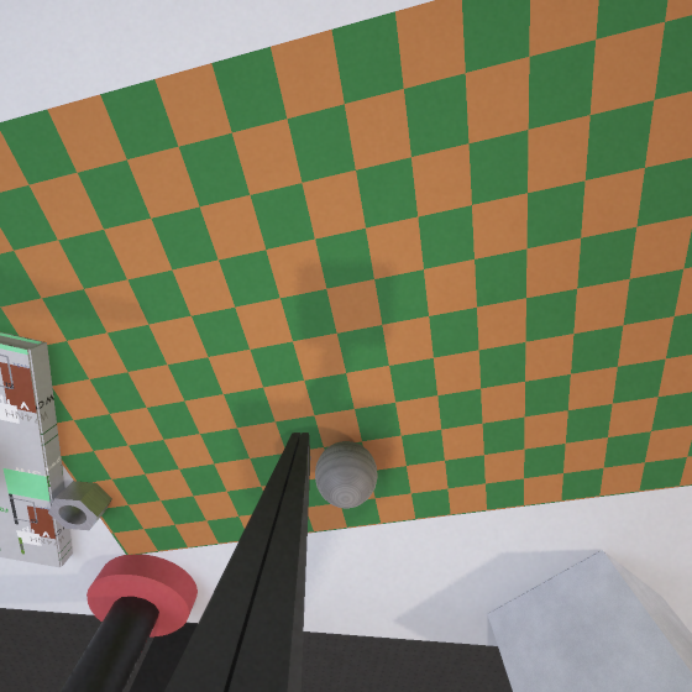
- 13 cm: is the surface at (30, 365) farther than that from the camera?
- yes
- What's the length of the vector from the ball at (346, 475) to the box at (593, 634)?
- approx. 23.9 cm
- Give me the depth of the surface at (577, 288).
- approx. 18.6 cm
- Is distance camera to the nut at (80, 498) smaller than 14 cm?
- no
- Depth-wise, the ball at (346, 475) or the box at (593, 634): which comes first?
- the ball
